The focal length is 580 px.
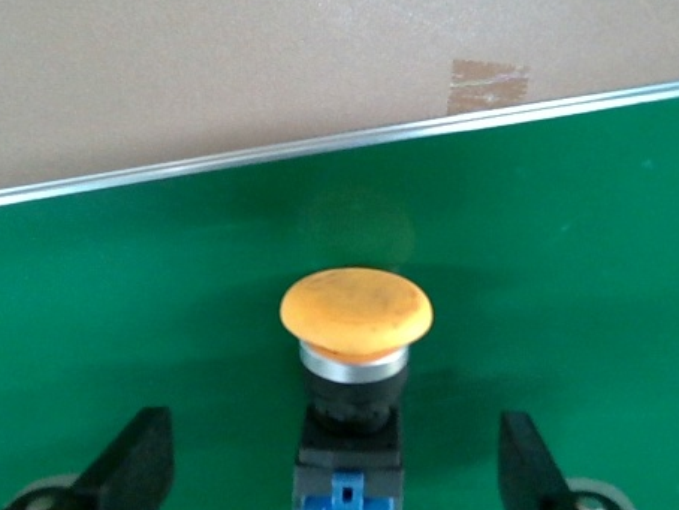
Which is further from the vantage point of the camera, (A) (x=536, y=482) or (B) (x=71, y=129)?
(B) (x=71, y=129)

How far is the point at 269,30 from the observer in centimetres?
21.2

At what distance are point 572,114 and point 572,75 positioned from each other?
73mm

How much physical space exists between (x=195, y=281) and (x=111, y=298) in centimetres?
2.5

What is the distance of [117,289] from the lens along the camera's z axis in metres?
0.173

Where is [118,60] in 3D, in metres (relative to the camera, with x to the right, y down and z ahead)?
(-0.083, -0.073, 0.218)

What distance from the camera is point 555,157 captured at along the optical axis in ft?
0.504

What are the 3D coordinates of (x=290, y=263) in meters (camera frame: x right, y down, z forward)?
(-0.014, 0.002, 0.167)

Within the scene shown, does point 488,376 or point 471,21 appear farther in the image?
point 471,21

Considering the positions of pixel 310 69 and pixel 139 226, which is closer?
pixel 139 226

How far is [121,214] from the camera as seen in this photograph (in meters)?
0.165

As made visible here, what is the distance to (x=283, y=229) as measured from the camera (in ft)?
0.538

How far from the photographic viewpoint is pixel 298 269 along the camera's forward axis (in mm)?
168

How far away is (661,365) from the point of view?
17.2 cm

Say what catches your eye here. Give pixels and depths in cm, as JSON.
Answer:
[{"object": "yellow-orange button", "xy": [350, 395], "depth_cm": 15.0}]

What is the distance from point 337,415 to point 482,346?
0.050 m

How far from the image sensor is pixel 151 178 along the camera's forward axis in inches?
6.37

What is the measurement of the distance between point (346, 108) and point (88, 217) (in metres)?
0.101
